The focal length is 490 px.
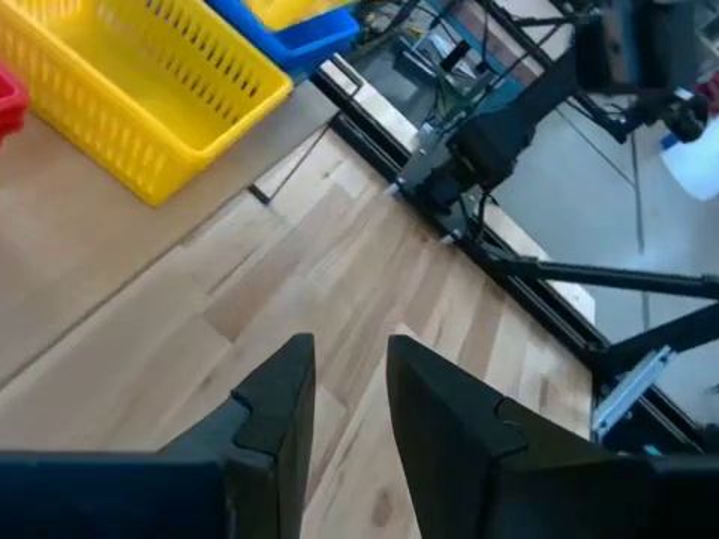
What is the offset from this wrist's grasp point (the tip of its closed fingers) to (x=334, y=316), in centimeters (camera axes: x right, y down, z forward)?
(-2.7, 3.1, 41.0)

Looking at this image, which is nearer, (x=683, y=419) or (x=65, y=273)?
(x=65, y=273)

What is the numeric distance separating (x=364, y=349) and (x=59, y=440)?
0.980 feet

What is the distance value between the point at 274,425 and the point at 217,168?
28.6 cm

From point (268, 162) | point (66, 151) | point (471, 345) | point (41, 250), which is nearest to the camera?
point (41, 250)

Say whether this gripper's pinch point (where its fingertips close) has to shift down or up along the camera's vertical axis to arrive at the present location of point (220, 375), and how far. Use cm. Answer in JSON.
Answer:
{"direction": "down", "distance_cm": 7.0}

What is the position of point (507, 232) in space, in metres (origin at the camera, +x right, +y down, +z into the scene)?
(0.250, -0.063, 0.856)

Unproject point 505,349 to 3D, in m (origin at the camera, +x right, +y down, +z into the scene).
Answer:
(0.196, 0.109, 0.678)

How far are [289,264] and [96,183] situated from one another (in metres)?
0.27

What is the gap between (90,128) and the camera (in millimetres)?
238

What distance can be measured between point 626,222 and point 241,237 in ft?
13.29

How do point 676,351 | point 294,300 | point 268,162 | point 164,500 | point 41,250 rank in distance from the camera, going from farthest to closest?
point 676,351 → point 294,300 → point 268,162 → point 41,250 → point 164,500

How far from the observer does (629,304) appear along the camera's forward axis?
2.93 meters

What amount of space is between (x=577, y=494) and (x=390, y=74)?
2742mm

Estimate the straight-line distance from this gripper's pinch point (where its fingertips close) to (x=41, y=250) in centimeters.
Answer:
19.2

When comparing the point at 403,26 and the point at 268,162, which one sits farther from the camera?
the point at 403,26

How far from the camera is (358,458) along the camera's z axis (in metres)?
0.45

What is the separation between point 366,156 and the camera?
0.72 meters

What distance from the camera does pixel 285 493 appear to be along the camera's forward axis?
0.207 feet

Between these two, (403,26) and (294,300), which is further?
(403,26)

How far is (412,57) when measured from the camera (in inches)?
105.03

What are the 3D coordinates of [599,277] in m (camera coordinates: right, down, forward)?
(0.329, 0.012, 0.699)

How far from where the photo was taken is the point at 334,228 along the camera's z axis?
0.60 meters

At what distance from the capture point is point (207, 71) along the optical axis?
31.7 cm

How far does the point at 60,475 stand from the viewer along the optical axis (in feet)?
0.10

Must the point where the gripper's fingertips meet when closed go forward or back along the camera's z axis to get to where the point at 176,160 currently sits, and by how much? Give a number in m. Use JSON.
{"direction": "forward", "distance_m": 0.119}

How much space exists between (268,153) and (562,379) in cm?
56.5
